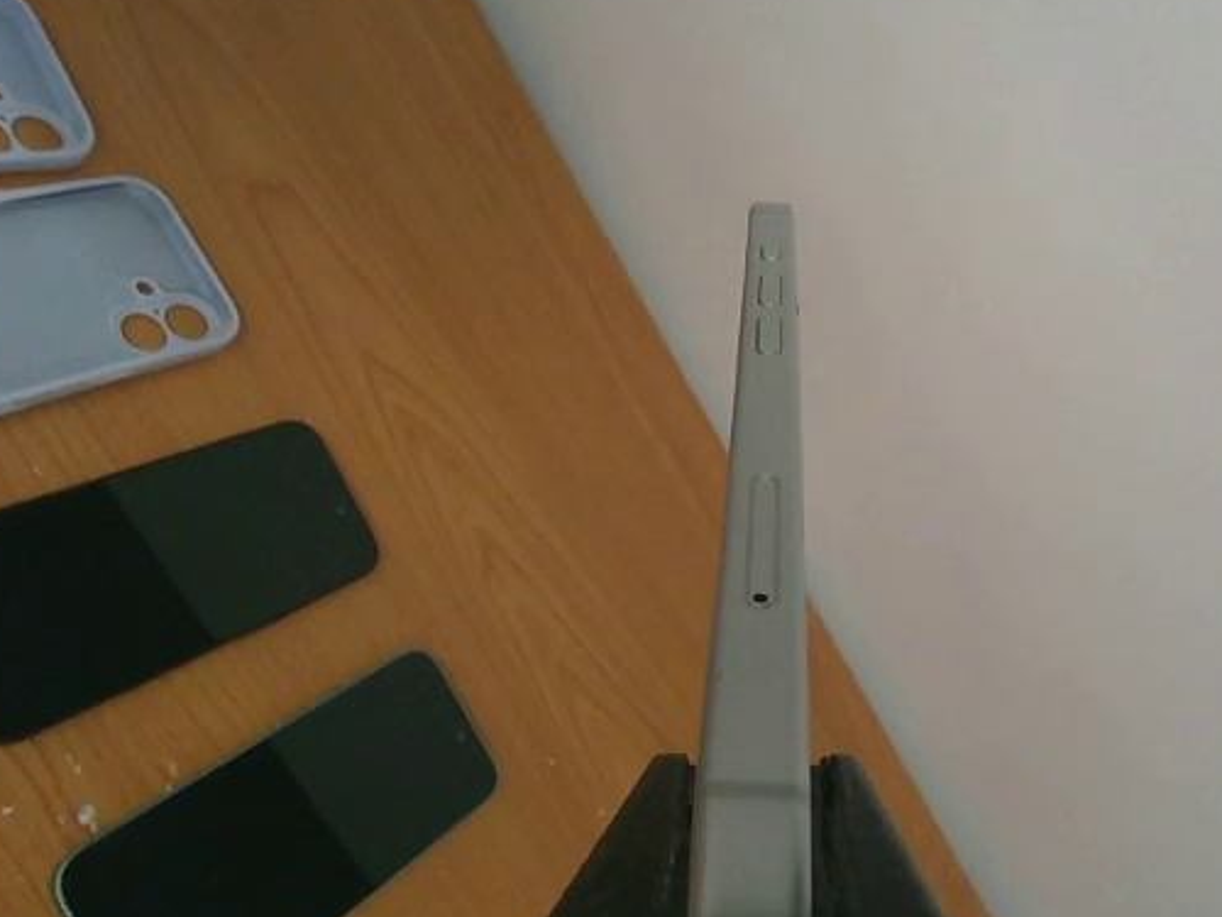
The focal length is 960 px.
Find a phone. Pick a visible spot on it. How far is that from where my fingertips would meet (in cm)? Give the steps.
Where the fingertips would meet: pixel (759, 793), depth ~ 9.6 cm
Phone: pixel (101, 583), depth ~ 32.0 cm
Ahead = object depth - fingertip depth = 32.0 - 9.6 = 22.4 cm
Right of the fingertips ~ -21.9 cm
Down from the fingertips ~ 0.7 cm
Total distance = sqrt(ahead**2 + right**2 + down**2) = sqrt(22.4**2 + (-21.9)**2 + 0.7**2) = 31.3 cm
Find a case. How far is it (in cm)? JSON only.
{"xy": [91, 287], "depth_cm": 35.3}
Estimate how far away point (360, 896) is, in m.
0.346
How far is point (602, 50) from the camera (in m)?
0.554
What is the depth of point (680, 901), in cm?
7.4
